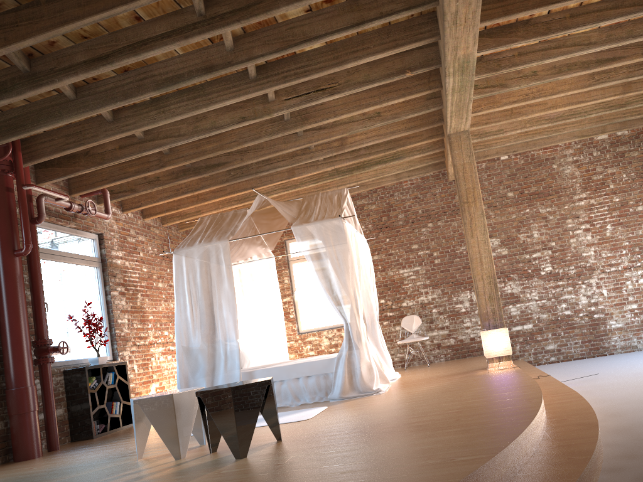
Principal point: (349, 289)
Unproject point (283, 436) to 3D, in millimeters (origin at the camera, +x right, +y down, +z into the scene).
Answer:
(-515, 1171, 4391)

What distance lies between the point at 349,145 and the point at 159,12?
3663mm

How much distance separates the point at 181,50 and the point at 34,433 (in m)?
4.01

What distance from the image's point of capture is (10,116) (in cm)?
539

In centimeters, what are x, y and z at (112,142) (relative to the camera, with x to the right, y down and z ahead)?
(-278, -171, 649)

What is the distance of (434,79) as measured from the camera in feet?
21.1

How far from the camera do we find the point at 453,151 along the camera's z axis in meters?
7.28

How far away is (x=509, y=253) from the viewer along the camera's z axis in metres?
9.63

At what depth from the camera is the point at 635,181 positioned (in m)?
9.32

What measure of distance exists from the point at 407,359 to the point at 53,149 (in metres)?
6.19

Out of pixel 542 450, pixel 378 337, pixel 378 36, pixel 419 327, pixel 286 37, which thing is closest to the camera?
pixel 542 450

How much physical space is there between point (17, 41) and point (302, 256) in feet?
21.8

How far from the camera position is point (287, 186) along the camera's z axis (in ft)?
30.0

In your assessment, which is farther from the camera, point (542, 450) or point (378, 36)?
point (378, 36)

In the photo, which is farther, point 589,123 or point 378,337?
point 589,123

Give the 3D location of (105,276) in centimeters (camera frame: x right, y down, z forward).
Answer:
(-342, -17, 777)

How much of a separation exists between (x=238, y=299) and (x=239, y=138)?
2794 mm

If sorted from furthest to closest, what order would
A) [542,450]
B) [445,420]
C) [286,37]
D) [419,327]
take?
[419,327], [286,37], [445,420], [542,450]

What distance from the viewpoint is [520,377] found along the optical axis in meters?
5.70

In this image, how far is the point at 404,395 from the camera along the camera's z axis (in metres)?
5.81

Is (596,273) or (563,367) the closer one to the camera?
(563,367)

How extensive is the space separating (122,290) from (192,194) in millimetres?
1721

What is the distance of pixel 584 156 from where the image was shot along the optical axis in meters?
9.49
